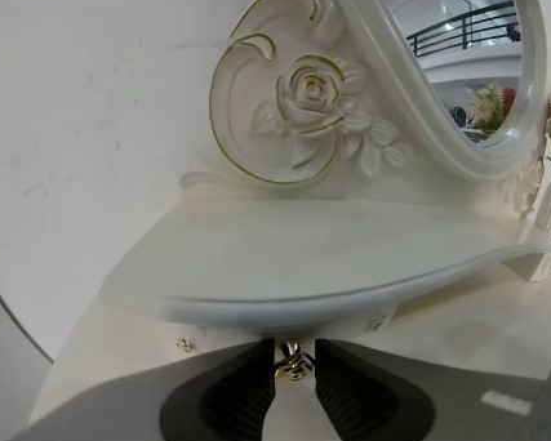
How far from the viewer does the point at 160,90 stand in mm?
175

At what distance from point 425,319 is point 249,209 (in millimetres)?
213

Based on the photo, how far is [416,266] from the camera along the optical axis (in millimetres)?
88

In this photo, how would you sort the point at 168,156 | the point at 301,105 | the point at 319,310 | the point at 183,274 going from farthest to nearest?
the point at 168,156
the point at 301,105
the point at 183,274
the point at 319,310

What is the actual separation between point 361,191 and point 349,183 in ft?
0.062

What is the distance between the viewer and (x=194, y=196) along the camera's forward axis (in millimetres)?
186

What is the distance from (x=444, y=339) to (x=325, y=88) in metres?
0.257

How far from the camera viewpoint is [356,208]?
18.2 cm

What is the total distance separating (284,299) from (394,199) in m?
0.206

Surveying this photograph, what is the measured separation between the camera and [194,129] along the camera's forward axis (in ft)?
0.627

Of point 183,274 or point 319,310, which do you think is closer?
point 319,310

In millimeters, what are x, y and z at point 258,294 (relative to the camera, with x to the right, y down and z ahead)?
(-7, 29, 72)

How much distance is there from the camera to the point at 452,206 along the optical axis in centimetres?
22.4

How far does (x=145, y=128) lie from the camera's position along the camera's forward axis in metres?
0.187

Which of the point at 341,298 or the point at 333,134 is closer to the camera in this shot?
the point at 341,298

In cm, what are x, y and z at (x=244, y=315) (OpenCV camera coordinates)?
(-1.2, 3.6, 6.9)

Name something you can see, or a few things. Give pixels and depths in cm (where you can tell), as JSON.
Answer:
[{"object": "rose relief", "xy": [312, 93], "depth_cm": 14.3}, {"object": "small brass drawer knob", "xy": [294, 364]}]

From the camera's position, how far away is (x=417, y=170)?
199 mm
